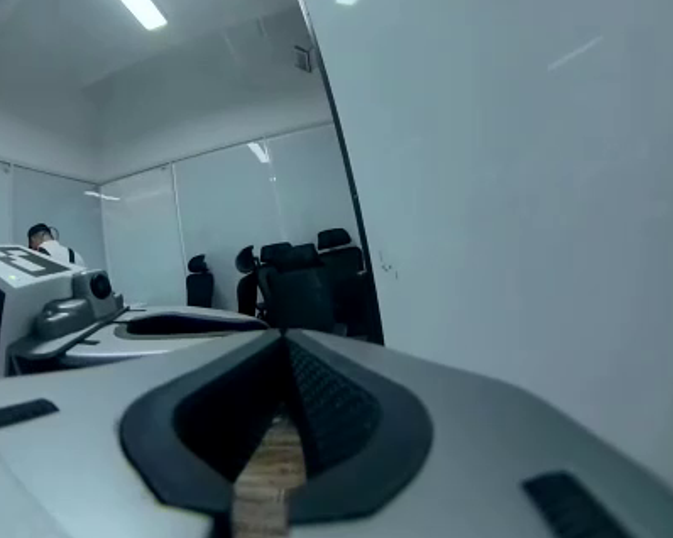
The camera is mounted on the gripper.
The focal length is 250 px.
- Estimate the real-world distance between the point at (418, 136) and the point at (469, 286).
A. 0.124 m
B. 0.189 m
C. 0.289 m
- A
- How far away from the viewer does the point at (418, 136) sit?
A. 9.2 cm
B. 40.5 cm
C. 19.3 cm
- C
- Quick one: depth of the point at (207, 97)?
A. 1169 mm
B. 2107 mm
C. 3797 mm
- B
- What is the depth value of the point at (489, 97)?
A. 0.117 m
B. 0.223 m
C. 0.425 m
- A
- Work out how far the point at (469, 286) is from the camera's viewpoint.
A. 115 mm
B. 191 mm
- B
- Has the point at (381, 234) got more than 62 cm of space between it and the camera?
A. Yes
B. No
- B
